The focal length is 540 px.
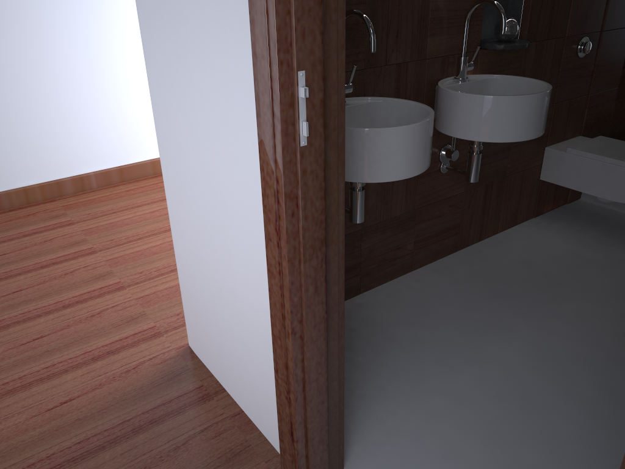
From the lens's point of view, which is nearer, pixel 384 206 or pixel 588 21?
pixel 384 206

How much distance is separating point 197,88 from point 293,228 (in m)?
0.50

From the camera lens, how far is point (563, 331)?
2095 millimetres

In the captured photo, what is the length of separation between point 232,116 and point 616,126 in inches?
107

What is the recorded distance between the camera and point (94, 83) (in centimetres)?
336

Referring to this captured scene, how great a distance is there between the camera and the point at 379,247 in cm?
232

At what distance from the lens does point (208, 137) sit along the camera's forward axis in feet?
4.51

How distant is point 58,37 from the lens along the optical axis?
3153mm

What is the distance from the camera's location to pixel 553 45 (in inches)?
101

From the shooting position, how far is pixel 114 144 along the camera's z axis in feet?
11.7

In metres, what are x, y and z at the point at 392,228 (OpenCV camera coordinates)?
(0.34, -0.03, 2.33)

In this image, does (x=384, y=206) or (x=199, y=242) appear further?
(x=384, y=206)

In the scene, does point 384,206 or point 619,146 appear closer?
point 384,206

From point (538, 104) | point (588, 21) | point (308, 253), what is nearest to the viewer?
point (308, 253)

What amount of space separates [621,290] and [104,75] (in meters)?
3.08

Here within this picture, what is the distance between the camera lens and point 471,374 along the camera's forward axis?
1890 millimetres

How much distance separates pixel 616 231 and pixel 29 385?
281cm

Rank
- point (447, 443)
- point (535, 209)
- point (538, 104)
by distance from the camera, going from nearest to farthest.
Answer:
point (447, 443) < point (538, 104) < point (535, 209)

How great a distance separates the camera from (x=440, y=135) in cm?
230

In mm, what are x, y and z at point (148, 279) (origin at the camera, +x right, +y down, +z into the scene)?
(-761, 210, 2504)

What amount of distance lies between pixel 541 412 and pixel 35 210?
2.94 m

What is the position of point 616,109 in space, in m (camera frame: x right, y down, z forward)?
(1.73, -0.71, 3.08)

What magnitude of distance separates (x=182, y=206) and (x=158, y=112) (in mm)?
292
